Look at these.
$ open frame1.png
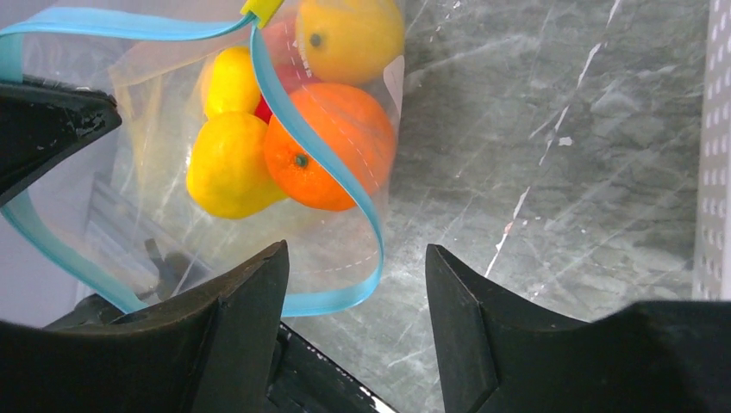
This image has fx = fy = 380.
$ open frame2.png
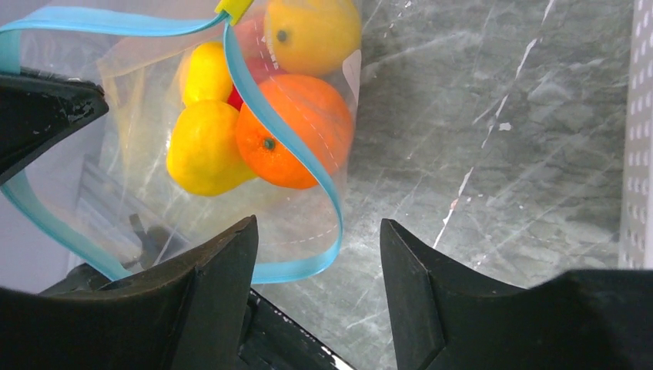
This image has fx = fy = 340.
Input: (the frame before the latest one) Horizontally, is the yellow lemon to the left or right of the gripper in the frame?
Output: Left
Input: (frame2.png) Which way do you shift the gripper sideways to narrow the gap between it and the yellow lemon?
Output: Left
